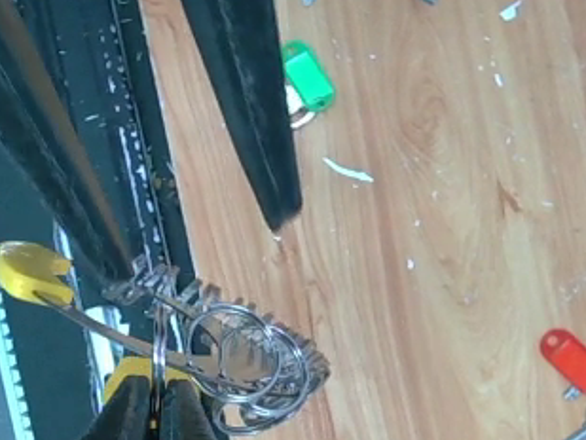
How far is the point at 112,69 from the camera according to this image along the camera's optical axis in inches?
19.42

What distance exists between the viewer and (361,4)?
494 millimetres

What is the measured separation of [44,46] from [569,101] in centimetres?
33.9

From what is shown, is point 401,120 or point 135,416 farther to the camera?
point 401,120

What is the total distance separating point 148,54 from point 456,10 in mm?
197

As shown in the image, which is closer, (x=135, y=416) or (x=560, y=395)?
(x=135, y=416)

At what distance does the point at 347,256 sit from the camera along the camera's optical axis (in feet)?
1.599

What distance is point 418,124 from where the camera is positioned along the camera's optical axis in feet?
1.610

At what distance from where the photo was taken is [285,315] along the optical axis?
486 millimetres

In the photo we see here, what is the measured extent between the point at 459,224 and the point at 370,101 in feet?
0.317

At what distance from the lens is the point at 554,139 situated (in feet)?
1.607

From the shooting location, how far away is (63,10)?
0.495 meters

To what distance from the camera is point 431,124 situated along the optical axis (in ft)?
1.610

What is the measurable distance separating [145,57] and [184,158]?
0.072 metres

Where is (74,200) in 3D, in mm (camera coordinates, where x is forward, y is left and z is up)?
(111, 33, 3)

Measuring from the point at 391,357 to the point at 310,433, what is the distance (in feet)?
0.239

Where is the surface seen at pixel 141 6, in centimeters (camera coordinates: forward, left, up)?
(49.5, 10.1, 14.0)

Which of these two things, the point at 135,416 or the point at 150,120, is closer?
the point at 135,416

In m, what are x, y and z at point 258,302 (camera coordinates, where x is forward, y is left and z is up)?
(0.486, 0.023, -0.055)

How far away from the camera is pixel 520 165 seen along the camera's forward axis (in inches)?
19.27

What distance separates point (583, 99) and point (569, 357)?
15.9 cm
